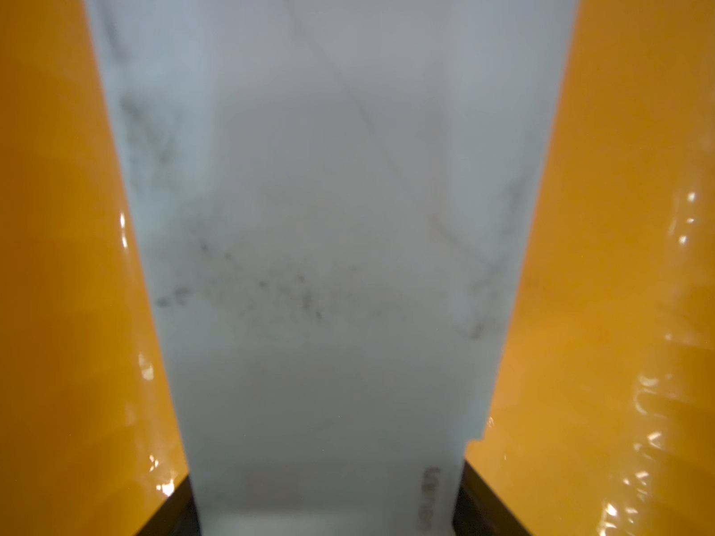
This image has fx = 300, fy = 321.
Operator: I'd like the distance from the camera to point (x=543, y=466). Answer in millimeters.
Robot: It's roughly 134 millimeters from the lens.
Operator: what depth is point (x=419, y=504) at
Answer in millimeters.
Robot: The camera is 70 millimeters from point (x=419, y=504).
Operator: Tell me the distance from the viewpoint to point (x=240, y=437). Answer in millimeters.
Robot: 67 millimeters, roughly.
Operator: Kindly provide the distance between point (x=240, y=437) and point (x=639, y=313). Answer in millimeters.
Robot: Best guess: 134 millimeters.
